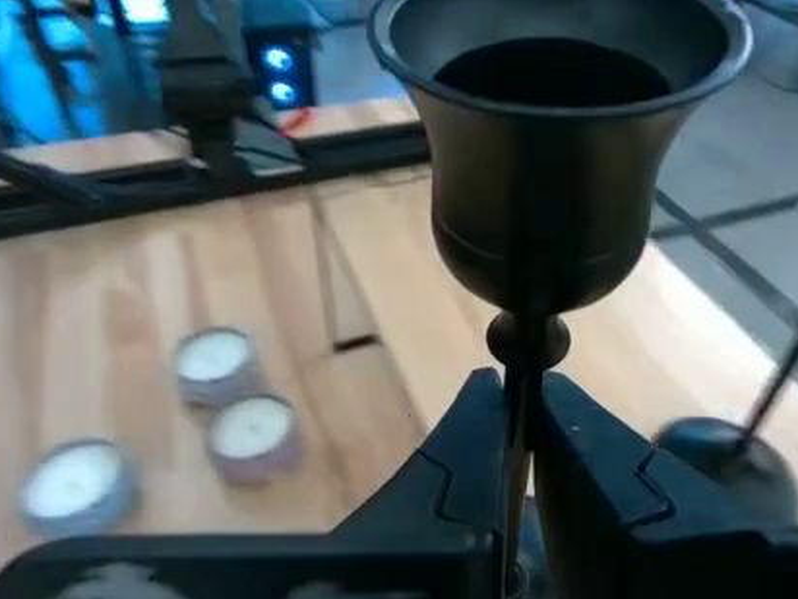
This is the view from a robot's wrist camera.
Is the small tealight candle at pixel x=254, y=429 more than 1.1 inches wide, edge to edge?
yes
